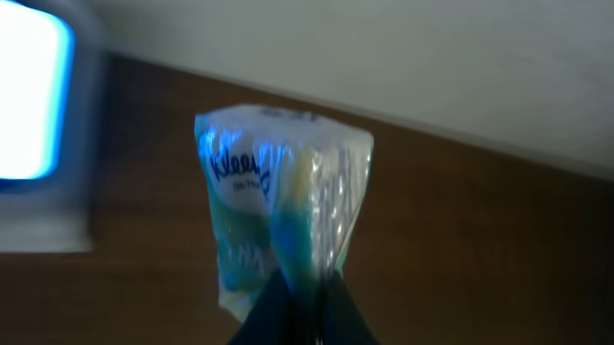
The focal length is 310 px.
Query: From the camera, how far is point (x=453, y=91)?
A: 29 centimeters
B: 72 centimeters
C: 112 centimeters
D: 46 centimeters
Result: A: 29 centimeters
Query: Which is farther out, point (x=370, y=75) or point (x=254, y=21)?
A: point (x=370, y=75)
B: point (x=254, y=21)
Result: A: point (x=370, y=75)
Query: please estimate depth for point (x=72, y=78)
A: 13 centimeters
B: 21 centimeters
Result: B: 21 centimeters
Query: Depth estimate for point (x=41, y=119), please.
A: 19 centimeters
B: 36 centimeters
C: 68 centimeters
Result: A: 19 centimeters
